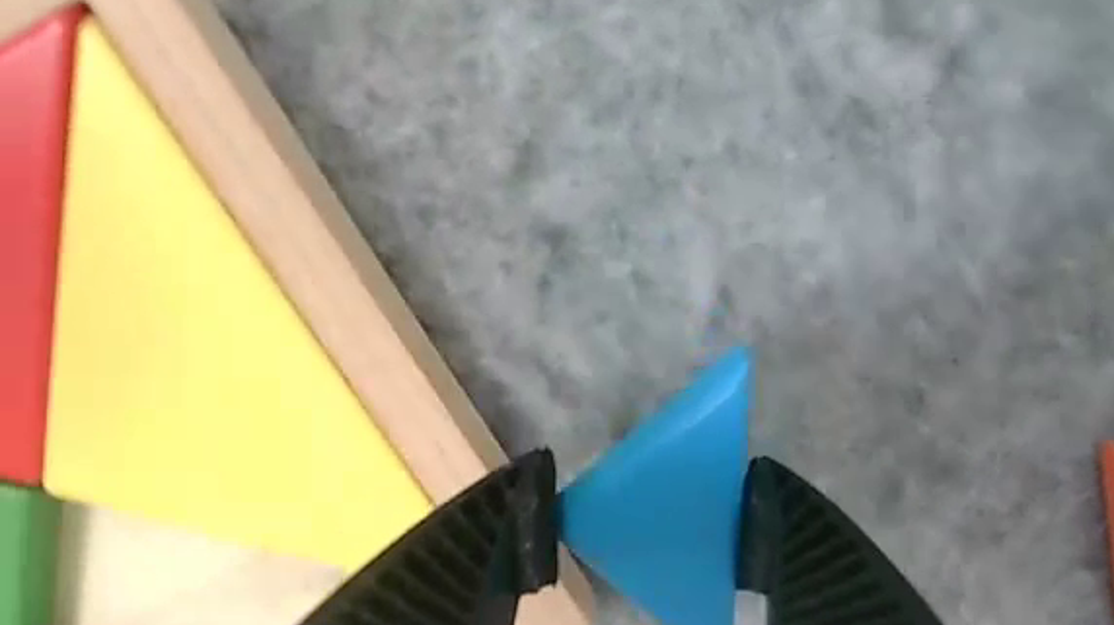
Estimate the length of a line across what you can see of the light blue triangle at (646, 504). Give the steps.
True span ~ 2.4 cm
Opposite edges: (562, 497), (740, 512)
Span in the image = sqrt((740 - 562)**2 + (512 - 497)**2) = 179 px
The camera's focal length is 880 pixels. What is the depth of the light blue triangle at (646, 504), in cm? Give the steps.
Depth = focal length * true span / span in the image = 880 * 2.4 / 179 = 11.8 cm
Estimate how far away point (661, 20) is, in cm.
11.3
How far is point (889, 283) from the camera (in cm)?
12.8
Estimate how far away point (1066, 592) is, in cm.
15.2
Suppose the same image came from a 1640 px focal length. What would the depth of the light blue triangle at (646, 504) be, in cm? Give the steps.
Depth = focal length * true span / span in the image = 1640 * 2.4 / 179 = 22.0 cm
